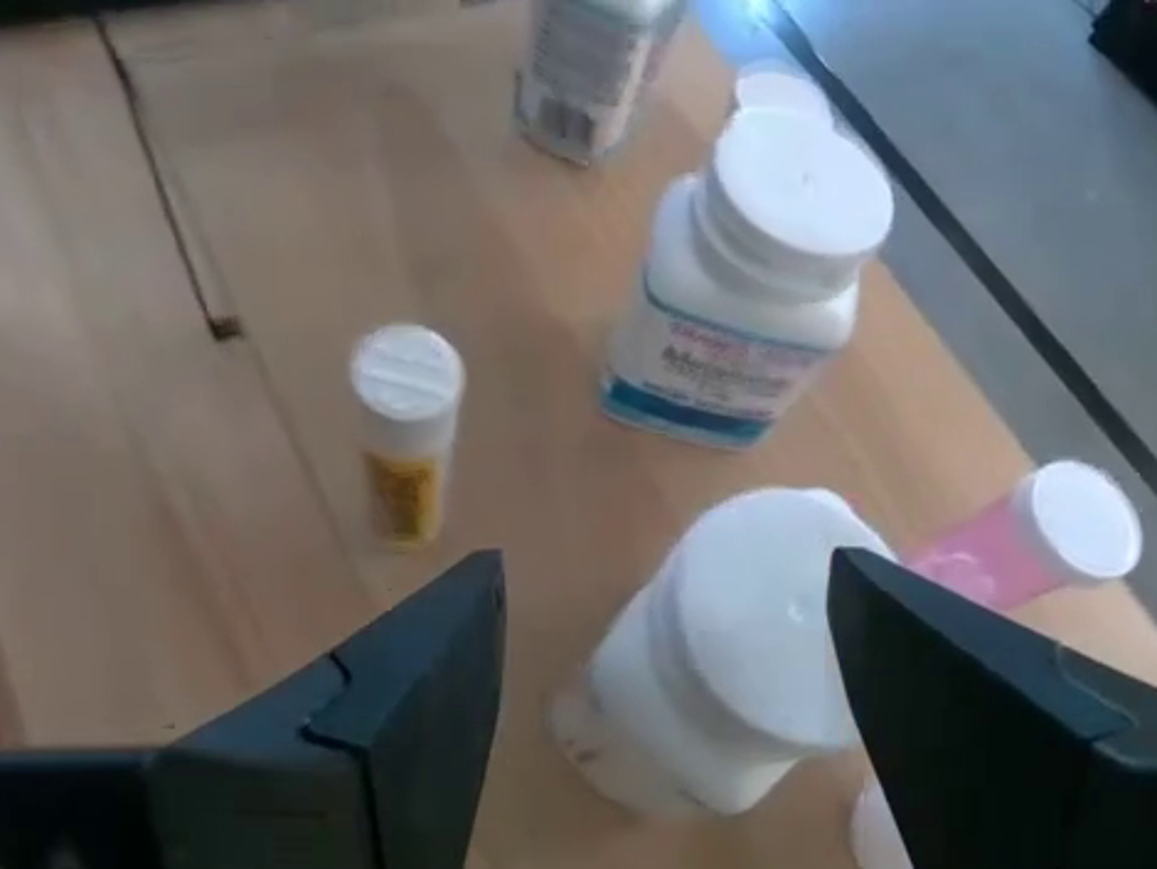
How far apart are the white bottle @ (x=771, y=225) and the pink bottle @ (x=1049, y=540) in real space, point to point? 8.6 cm
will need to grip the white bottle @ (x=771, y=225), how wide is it 4.5 cm
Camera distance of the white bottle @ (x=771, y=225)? 15.0 cm
